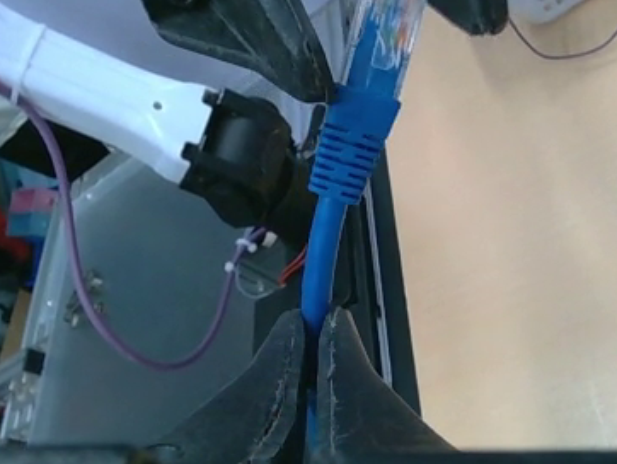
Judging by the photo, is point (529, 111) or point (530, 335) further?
point (529, 111)

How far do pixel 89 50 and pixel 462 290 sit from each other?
1.023 ft

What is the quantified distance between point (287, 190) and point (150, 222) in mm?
343

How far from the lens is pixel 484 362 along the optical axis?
1.402ft

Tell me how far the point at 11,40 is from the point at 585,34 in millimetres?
404

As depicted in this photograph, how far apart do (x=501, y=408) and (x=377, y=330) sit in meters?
0.122

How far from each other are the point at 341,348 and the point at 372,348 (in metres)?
0.385

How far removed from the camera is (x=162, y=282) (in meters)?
0.754

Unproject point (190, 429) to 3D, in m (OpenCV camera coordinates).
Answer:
(-0.015, 0.024, 0.084)

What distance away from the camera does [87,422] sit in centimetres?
74.0

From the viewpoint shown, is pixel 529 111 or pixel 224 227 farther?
pixel 224 227

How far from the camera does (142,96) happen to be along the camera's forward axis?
19.13 inches

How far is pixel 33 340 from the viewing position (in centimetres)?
89.5

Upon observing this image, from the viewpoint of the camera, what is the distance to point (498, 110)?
1.682 feet

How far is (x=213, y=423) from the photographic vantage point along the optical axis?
0.278 feet

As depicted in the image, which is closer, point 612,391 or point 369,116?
point 369,116

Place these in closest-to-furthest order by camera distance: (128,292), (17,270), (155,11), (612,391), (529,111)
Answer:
1. (155,11)
2. (612,391)
3. (529,111)
4. (128,292)
5. (17,270)

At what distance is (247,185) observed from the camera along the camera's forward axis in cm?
49.9

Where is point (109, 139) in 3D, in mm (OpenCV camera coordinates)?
(-143, -67, 495)

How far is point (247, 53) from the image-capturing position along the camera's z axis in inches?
5.69

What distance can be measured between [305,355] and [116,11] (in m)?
0.741

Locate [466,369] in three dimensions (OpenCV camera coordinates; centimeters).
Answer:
(10.3, 9.0, 43.5)

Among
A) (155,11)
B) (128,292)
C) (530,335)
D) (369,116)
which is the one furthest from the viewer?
(128,292)
